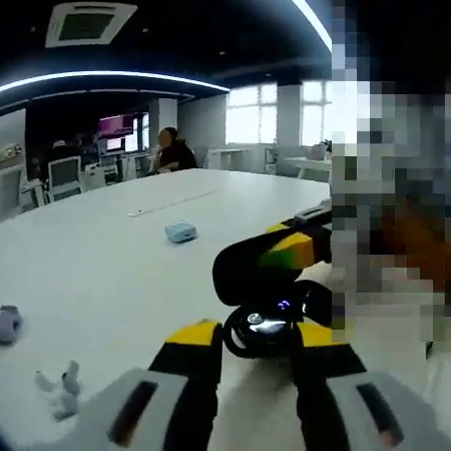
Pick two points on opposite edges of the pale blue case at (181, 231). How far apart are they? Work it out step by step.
True span ≈ 5.0 cm
Opposite edges: (167, 236), (195, 227)
Span in the image = √((195 − 167)² + (236 − 227)²) = 29 px
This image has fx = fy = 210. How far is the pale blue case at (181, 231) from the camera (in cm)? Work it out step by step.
Distance from the camera = focal length × true span / span in the image = 210 × 5.0 / 29 = 36.2 cm
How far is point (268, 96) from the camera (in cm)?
440.8
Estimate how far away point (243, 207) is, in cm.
51.9
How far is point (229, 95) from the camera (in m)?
4.784
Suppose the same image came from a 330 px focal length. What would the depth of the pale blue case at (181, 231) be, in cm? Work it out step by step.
Distance from the camera = focal length × true span / span in the image = 330 × 5.0 / 29 = 56.9 cm
